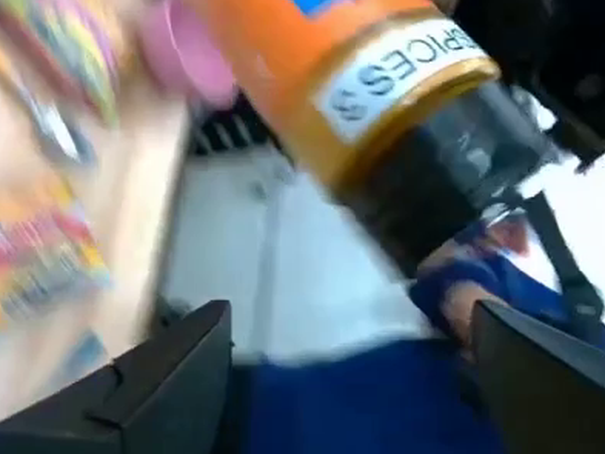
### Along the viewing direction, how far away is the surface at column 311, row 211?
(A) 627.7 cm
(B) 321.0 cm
(B)

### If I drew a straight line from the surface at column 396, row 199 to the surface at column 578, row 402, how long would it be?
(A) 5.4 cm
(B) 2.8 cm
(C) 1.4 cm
(A)

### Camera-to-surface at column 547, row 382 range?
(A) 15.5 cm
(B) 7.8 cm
(B)

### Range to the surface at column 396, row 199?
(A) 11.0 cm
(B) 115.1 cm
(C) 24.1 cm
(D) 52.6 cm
(A)

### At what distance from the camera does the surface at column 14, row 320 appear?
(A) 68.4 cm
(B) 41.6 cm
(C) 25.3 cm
(B)

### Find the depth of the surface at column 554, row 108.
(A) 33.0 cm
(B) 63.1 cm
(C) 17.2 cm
(C)

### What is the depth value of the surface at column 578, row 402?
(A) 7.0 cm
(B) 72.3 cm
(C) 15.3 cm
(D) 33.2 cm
(A)

